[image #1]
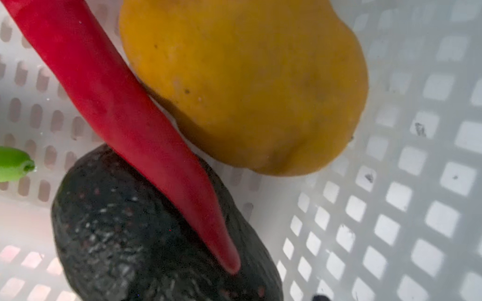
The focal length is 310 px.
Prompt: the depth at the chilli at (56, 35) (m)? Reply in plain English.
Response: The z-distance from the camera to the chilli at (56, 35) is 0.106 m.

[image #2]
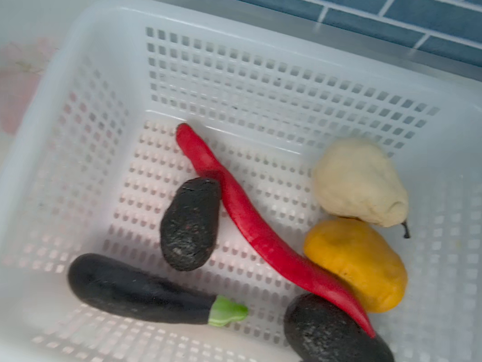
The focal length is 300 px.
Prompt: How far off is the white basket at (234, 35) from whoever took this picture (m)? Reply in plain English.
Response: By my estimate, the white basket at (234, 35) is 0.253 m from the camera.

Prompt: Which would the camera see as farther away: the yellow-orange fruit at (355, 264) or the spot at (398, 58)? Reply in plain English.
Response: Of the yellow-orange fruit at (355, 264) and the spot at (398, 58), the more distant from the viewpoint is the spot at (398, 58).

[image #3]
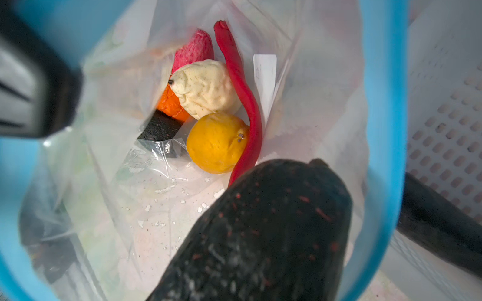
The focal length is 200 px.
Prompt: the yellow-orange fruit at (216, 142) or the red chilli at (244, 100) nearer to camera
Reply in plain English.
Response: Measured from the camera, the closer of the yellow-orange fruit at (216, 142) and the red chilli at (244, 100) is the yellow-orange fruit.

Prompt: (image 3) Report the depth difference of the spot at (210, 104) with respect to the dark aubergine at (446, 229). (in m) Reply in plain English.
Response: Seen from the camera, the spot at (210, 104) lies further off than the dark aubergine at (446, 229) by about 0.073 m.

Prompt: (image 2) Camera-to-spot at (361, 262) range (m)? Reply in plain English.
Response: The distance between the lens and the spot at (361, 262) is 0.243 m.

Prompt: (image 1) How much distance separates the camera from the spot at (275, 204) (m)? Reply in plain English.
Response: The camera sees the spot at (275, 204) at a depth of 0.162 m.

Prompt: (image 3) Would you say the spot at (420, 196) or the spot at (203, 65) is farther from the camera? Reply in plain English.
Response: Of the spot at (420, 196) and the spot at (203, 65), the one with the larger depth is the spot at (203, 65).

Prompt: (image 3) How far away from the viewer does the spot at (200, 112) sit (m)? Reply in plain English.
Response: The range from the camera to the spot at (200, 112) is 0.235 m.

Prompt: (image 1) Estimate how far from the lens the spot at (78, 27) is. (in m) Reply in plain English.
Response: Relative to the camera, the spot at (78, 27) sits at a depth of 0.108 m.

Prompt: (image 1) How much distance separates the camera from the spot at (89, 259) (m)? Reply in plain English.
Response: The scene depth at the spot at (89, 259) is 0.107 m.

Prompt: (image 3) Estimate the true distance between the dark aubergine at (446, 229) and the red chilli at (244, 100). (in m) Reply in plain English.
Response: Between the dark aubergine at (446, 229) and the red chilli at (244, 100), the distance is 0.202 m.

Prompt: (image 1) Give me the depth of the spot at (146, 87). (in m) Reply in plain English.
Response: The camera is separated from the spot at (146, 87) by 0.117 m.

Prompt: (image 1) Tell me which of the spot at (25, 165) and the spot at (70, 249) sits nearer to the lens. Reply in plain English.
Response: Of the two, the spot at (25, 165) and the spot at (70, 249), the one nearest the camera is the spot at (70, 249).

